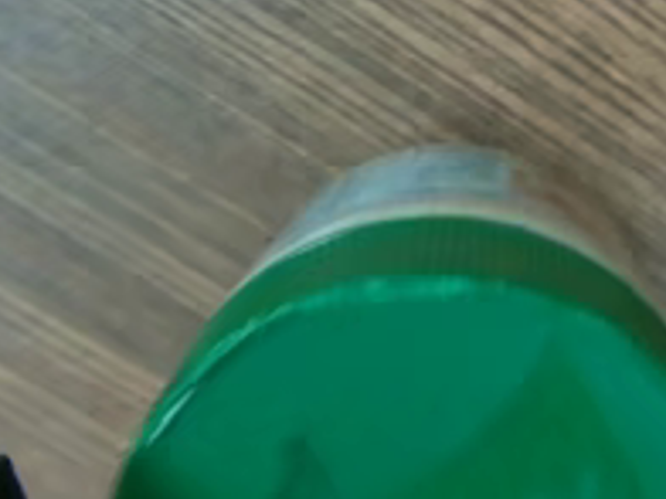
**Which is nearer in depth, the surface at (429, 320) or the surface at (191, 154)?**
surface at (429, 320)

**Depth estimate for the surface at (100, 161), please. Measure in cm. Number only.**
19.5

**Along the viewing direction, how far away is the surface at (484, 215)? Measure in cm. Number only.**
12.7

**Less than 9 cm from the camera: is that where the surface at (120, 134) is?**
No.

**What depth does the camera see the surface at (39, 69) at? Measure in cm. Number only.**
19.2

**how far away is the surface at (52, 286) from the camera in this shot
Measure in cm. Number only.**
20.1

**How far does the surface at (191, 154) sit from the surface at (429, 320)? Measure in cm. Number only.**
9.6

